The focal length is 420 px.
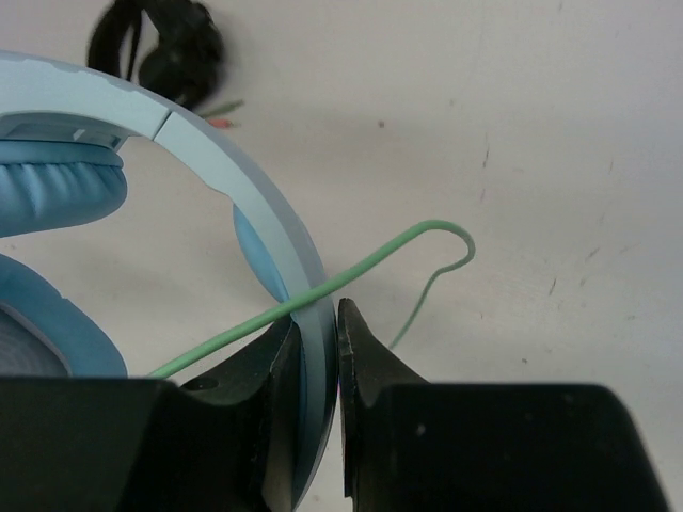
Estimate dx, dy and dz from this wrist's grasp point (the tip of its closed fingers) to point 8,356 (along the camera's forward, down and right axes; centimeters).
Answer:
(2.5, 2.3, -13.5)

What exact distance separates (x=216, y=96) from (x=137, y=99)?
1.411 feet

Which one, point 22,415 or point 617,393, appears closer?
point 22,415

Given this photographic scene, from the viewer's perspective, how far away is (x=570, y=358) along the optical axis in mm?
348

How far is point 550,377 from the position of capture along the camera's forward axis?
351mm

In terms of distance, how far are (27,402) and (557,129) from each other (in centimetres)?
42.6

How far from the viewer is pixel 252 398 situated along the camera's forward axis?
62 millimetres

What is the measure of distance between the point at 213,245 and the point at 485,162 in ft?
0.974

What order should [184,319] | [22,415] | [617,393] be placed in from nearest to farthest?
[22,415], [617,393], [184,319]

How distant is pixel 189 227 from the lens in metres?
0.480

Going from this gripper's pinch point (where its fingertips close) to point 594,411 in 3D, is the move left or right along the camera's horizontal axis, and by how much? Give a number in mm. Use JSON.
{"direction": "right", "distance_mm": 27}

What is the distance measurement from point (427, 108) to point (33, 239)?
531 mm

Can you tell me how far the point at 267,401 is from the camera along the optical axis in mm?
69

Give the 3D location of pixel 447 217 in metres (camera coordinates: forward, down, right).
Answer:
(0.394, -0.043, 0.100)

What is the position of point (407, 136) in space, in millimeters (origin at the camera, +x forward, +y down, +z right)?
(416, -126, 65)

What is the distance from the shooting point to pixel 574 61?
0.377 metres

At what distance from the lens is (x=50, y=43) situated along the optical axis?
0.590 meters

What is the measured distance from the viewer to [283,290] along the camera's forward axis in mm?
111

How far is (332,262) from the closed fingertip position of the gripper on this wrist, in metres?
0.274

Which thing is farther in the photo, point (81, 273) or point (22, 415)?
point (81, 273)

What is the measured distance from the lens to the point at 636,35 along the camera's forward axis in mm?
364

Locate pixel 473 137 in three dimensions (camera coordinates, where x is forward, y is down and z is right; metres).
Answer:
(0.396, -0.119, 0.125)

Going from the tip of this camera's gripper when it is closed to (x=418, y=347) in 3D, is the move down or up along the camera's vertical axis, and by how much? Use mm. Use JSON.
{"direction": "down", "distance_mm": 62}

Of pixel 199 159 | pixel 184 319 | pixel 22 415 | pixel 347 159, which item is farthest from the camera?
pixel 184 319

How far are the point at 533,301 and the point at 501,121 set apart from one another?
17.0cm

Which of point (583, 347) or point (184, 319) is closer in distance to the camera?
point (583, 347)

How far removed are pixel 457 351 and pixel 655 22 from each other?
33.5cm
